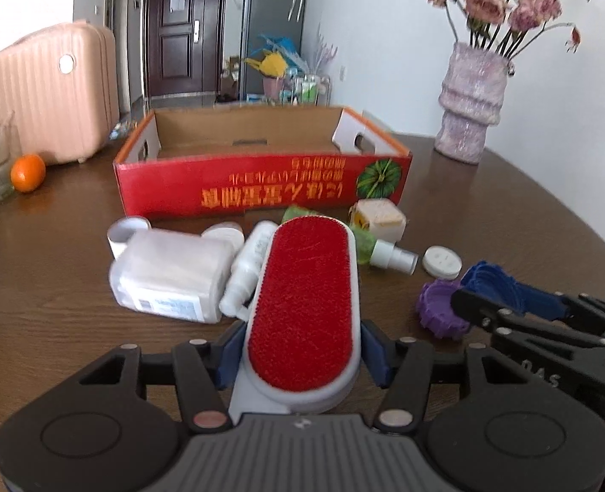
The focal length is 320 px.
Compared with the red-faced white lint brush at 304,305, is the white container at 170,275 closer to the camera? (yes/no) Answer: No.
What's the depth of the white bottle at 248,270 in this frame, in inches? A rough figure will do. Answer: 9 inches.
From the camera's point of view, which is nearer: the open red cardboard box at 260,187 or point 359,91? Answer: The open red cardboard box at 260,187.
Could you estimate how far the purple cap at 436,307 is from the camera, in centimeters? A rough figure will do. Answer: 23 centimeters.
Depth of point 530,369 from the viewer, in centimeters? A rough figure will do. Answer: 10 centimeters.
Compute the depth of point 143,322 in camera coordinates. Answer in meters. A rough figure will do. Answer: 0.21 meters.
